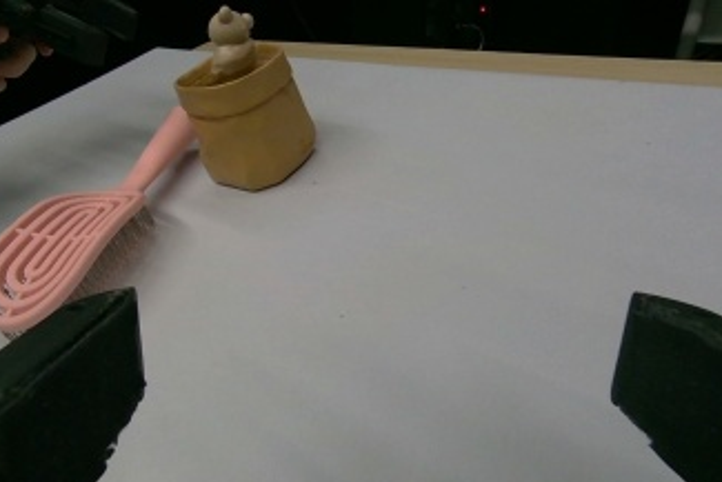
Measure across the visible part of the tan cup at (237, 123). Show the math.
Physical size ≈ 7.3 cm
Edge pixels: (198, 138), (300, 100)
Size in pixels = sqrt((300 - 198)^2 + (138 - 100)^2) = 109 px
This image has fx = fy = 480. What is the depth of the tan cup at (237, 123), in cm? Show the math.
Depth = focal length * physical size / size in pixels = 480 * 7.3 / 109 = 32.1 cm
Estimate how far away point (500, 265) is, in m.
0.241
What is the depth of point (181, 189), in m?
0.364
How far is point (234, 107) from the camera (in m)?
0.297
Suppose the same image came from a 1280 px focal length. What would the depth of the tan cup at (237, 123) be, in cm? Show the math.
Depth = focal length * physical size / size in pixels = 1280 * 7.3 / 109 = 85.7 cm
